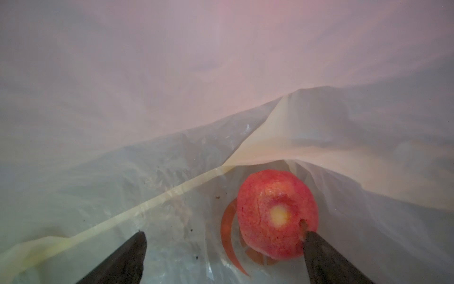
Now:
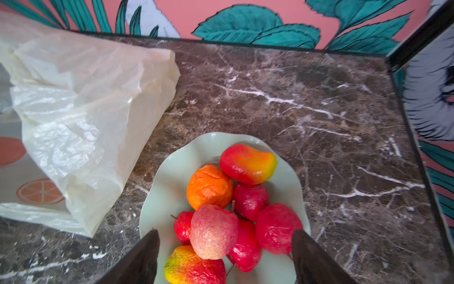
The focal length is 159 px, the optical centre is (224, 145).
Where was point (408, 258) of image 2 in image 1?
out of view
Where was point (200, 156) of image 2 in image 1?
out of view
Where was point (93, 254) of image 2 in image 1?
out of view
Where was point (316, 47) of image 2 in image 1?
out of view
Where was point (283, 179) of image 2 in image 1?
out of view
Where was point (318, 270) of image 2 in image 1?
on the gripper
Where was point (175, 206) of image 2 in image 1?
out of view
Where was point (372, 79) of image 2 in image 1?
out of view
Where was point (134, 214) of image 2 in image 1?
out of view
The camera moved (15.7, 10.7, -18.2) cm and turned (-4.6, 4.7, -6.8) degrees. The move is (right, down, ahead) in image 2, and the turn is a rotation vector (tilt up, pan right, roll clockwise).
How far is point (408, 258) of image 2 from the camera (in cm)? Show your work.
Match in image 1: out of view, so can't triangulate
Estimated depth ≈ 25.3 cm
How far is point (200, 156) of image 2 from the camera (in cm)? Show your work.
Match in image 1: out of view, so can't triangulate
Estimated depth ≈ 27.0 cm
